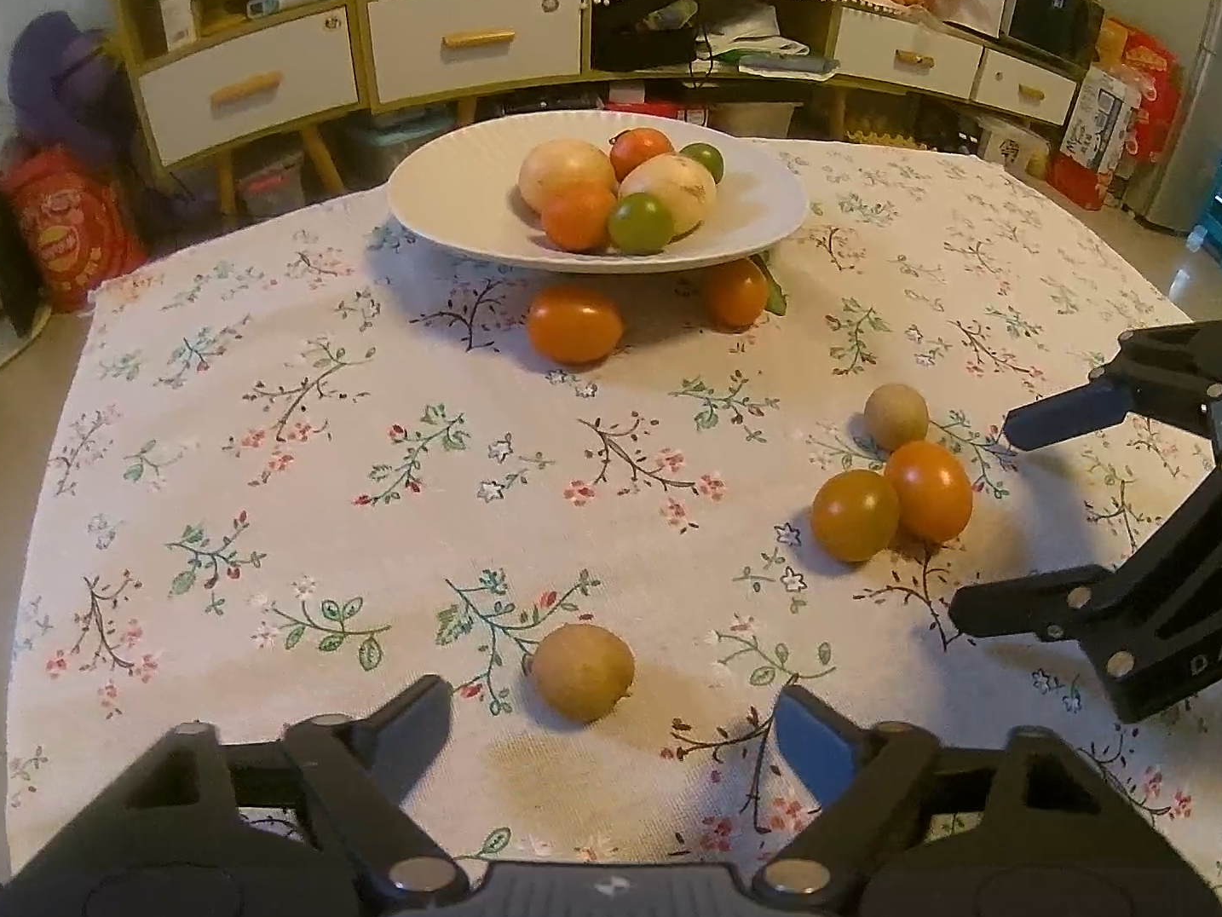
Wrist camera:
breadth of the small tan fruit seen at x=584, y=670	1 inch
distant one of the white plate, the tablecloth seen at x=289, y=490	the white plate
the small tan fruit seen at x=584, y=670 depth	6 inches
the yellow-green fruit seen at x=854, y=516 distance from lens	7 inches
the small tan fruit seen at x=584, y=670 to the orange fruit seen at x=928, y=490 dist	5 inches
